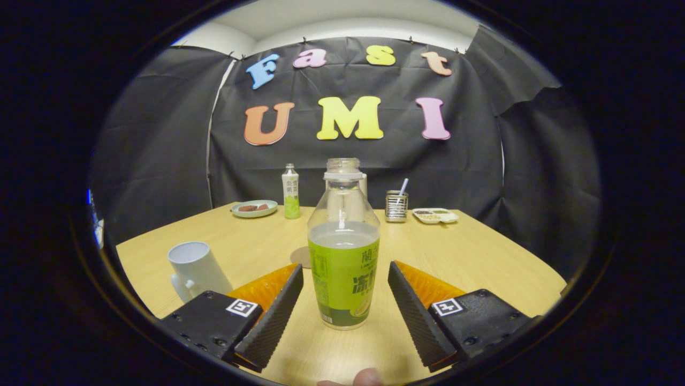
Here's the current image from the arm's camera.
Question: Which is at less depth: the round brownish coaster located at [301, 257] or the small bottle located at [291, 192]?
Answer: the round brownish coaster

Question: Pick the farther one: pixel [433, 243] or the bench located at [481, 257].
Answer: pixel [433, 243]

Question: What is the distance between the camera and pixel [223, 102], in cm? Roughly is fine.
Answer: 77 cm

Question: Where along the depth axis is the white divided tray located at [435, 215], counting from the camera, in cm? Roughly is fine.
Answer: 52 cm

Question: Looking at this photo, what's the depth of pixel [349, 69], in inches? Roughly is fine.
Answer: 30 in

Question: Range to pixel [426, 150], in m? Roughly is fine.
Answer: 0.75 m

